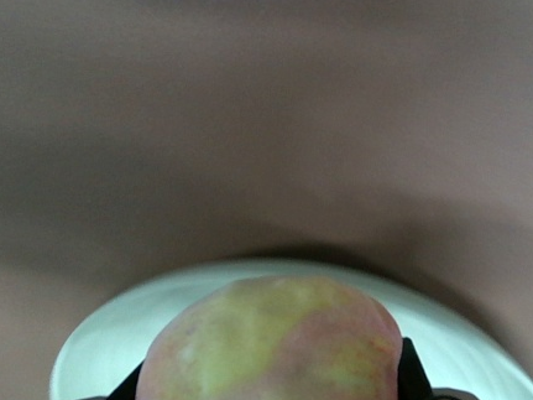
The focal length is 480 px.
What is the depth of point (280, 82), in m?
0.149
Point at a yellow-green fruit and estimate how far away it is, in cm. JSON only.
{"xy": [268, 383], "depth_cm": 10.2}
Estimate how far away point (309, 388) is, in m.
0.104
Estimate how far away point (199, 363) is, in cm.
10.8
